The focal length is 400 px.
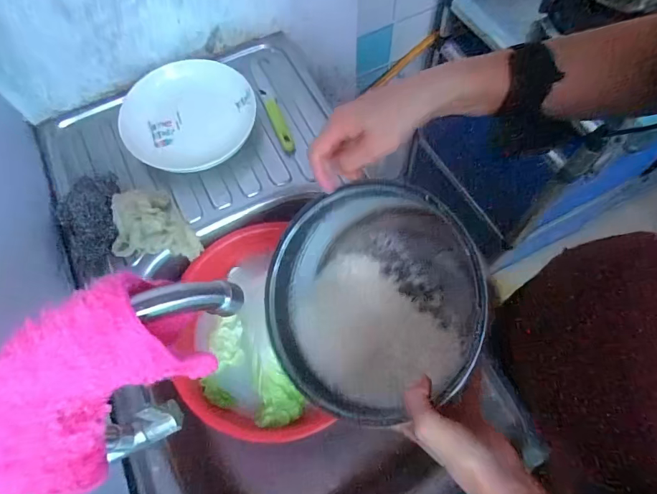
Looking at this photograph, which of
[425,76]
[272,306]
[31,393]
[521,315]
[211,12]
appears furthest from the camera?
[211,12]

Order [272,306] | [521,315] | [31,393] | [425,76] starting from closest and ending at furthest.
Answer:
[31,393] < [425,76] < [272,306] < [521,315]

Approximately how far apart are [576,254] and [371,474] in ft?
1.263

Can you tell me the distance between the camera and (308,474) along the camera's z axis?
55.0cm

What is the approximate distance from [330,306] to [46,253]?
49.8 cm

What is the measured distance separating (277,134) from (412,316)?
337 millimetres

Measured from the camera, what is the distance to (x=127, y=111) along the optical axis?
593mm

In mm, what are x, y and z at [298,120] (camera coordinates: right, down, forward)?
(-46, -196, 622)

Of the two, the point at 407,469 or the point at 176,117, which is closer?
the point at 407,469

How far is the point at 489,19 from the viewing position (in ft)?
2.405

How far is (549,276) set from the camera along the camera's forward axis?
1.621 feet

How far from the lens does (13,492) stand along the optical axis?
0.701 ft

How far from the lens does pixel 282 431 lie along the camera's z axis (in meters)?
0.504

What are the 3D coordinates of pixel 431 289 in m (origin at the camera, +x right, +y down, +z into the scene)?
(0.121, 0.049, 0.468)

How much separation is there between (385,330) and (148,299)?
31.2 centimetres

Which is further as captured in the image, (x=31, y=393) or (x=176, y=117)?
(x=176, y=117)

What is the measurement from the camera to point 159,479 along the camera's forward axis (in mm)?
446

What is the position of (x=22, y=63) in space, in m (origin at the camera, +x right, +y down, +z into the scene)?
(-0.414, -0.248, 0.540)

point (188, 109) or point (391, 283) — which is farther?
point (188, 109)

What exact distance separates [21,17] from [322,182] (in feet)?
1.494

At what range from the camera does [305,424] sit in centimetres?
50.7

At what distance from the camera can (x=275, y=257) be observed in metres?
0.440

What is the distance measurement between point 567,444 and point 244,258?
0.469 m
